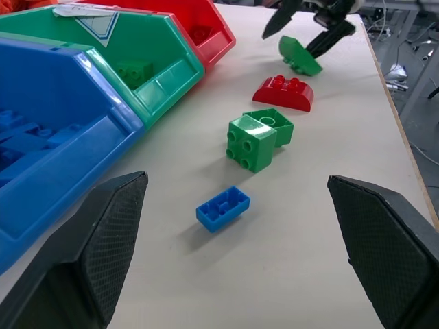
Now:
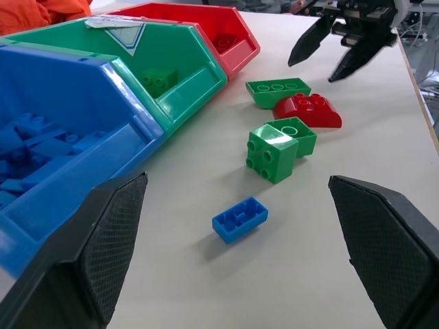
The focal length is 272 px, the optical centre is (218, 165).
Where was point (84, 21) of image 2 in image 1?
[52, 9]
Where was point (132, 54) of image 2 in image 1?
[105, 45]
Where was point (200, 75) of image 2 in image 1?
[177, 67]
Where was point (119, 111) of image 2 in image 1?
[96, 103]
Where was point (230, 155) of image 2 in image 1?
[210, 147]
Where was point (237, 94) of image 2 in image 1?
[214, 86]
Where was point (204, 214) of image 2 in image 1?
[187, 204]
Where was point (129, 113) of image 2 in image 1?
[107, 105]
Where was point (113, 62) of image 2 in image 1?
[88, 52]
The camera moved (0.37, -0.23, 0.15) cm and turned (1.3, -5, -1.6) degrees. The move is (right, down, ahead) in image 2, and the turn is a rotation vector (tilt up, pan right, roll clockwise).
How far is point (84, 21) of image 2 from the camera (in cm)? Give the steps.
In image 1: (52, 9)
Lens distortion: small
Corrected for the turn = (52, 9) rotated by (-1.3, 5, 1.6) degrees = (89, 20)
Parallax in x = 89 - 84 = 5 px, too small to triangulate
Depth: about 28.7 cm
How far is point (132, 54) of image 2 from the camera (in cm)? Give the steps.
In image 1: (105, 45)
Lens distortion: small
Corrected for the turn = (105, 45) rotated by (-1.3, 5, 1.6) degrees = (136, 53)
Parallax in x = 136 - 132 = 4 px, too small to triangulate
Depth: about 30.4 cm
